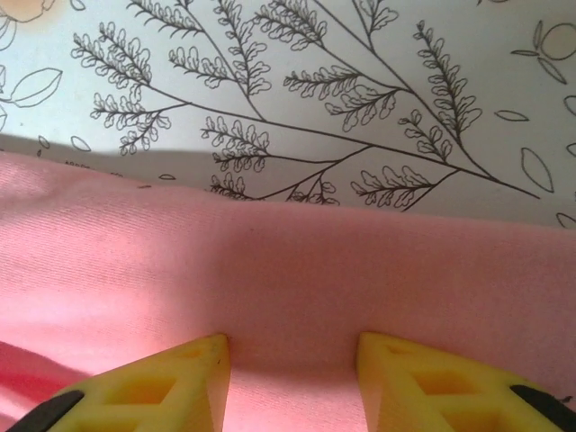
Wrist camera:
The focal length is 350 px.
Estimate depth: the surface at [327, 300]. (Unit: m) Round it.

0.09 m.

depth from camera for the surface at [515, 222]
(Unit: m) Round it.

0.08 m.

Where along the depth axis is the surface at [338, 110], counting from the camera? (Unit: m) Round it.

0.08 m.

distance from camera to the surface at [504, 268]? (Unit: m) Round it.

0.08 m.

